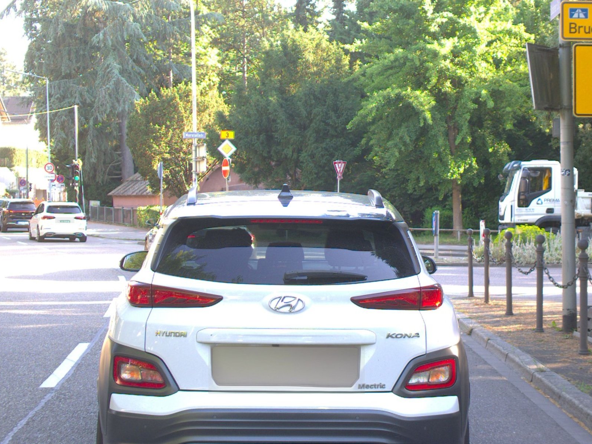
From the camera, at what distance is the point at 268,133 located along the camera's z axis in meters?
52.3

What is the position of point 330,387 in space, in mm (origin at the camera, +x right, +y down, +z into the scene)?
(149, 714, 5508)

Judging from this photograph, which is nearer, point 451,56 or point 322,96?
point 451,56

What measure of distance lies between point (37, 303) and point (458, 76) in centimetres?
3498

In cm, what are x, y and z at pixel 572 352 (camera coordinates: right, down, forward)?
(262, 123, 1201)

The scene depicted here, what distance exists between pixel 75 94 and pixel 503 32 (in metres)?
34.8

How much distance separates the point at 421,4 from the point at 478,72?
4.00m

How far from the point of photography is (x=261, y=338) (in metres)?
5.47

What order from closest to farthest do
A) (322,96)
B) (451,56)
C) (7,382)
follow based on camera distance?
(7,382) < (451,56) < (322,96)

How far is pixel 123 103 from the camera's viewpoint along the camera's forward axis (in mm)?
72942

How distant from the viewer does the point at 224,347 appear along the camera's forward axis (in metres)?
5.51

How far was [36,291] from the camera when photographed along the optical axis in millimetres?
20266

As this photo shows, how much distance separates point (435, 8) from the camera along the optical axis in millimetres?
47493

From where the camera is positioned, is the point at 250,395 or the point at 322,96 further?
the point at 322,96

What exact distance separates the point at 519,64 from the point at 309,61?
8.61m

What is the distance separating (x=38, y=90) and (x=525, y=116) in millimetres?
34665

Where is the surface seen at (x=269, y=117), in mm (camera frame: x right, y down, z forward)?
(-1101, -4223, 51689)

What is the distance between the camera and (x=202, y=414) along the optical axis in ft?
17.9

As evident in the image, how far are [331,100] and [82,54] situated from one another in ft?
101

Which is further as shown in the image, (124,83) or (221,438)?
(124,83)

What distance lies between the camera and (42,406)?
9.18 meters

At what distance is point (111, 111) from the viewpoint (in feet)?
243

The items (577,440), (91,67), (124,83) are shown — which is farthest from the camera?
(91,67)
